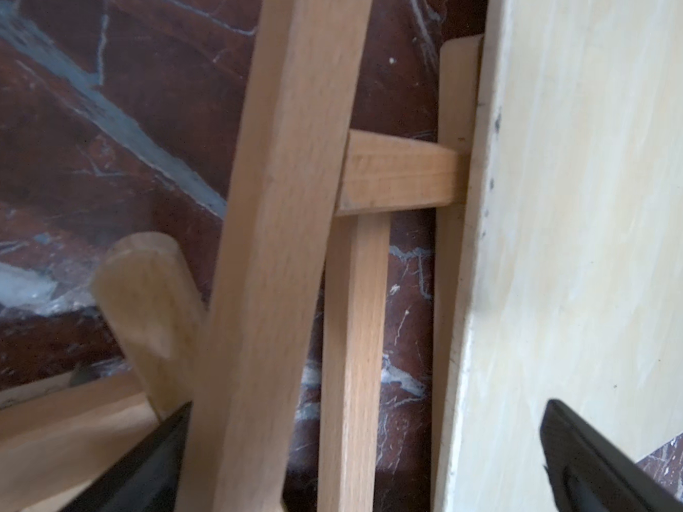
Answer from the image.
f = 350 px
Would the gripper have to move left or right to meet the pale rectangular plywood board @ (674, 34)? Confirmed: right.
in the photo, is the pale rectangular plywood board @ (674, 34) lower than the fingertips No.
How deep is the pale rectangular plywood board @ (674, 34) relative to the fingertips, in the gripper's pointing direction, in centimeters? About 7.8cm, forward only.
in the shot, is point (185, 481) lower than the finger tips Yes.
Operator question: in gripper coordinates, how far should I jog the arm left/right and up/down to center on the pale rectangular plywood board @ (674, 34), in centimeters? The gripper should go 10.9cm right and 8.8cm up.
